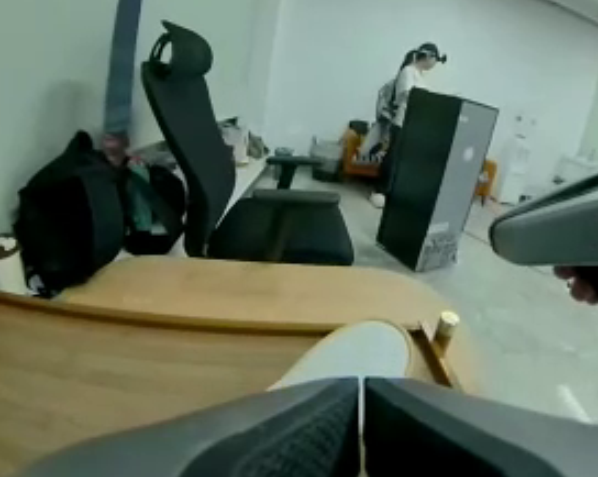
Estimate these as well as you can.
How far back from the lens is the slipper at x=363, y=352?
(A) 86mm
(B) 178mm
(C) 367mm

C

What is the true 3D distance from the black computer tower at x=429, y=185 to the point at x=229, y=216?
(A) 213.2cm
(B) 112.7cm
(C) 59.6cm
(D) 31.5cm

B

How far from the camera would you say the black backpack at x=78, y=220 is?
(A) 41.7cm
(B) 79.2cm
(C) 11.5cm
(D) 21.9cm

B

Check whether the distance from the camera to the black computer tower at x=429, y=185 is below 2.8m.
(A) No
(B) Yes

B

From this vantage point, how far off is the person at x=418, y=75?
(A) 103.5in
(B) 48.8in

A

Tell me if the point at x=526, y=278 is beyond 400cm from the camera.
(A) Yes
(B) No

B

